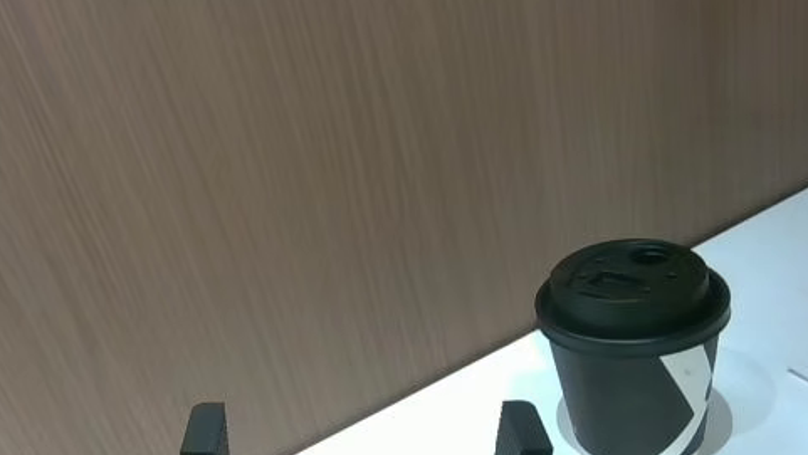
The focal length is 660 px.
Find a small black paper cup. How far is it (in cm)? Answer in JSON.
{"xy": [634, 311], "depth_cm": 29.4}
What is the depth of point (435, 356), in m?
0.466
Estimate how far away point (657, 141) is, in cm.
49.6
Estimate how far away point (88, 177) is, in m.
0.336
